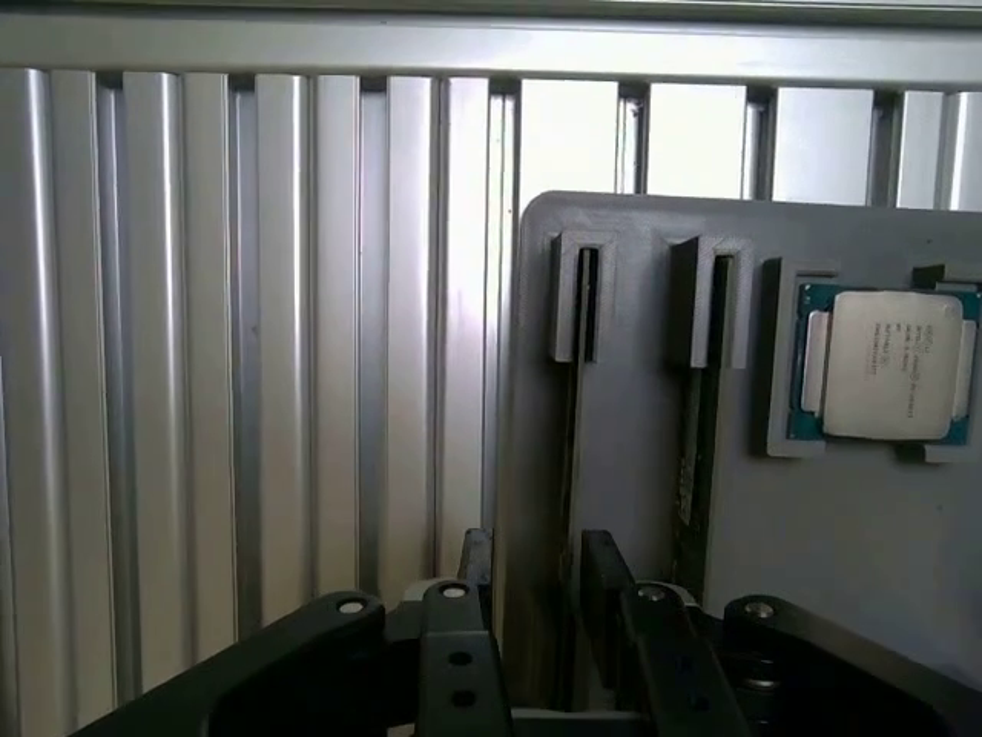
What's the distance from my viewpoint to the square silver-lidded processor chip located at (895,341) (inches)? approximately 6.7 inches
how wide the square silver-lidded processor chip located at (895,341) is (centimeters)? approximately 3.8 centimeters
